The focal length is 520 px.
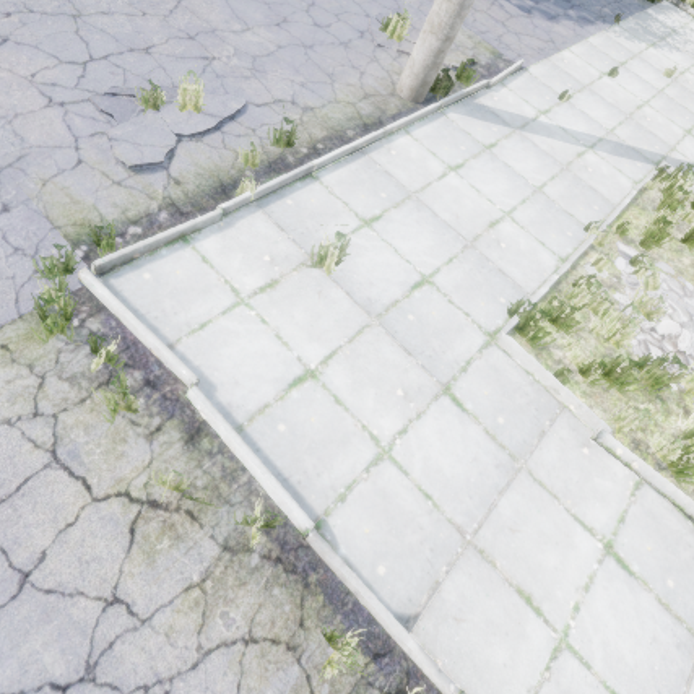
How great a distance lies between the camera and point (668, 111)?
10786 millimetres

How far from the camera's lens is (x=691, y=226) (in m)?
8.49

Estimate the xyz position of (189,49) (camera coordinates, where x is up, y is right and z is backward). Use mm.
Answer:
(4292, -2277, -6949)

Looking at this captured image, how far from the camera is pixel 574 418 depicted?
19.2 ft

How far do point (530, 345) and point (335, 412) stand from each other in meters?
2.60

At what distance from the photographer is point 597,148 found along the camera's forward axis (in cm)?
906

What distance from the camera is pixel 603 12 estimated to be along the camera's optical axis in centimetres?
1280

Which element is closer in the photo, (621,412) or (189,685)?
(189,685)

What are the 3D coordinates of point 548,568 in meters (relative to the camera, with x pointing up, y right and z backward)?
(-1.90, 1.73, -4.91)

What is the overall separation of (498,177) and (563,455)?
4.18 metres

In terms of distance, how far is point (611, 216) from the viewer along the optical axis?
7832 mm

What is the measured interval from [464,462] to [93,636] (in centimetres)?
332

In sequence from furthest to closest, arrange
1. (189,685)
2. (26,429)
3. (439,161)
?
(439,161)
(26,429)
(189,685)

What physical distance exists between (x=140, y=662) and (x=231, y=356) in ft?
7.83

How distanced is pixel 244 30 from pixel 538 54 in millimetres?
6226

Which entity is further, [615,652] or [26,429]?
[615,652]

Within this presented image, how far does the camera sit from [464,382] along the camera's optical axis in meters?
5.61

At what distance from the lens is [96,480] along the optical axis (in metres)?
3.99

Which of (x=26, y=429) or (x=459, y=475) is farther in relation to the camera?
(x=459, y=475)

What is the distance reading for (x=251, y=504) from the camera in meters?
4.30

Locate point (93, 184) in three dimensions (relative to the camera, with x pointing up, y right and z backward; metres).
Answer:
(1.76, -2.75, -5.29)

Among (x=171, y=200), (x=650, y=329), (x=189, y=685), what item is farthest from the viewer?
(x=650, y=329)

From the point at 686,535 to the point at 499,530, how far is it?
208 cm
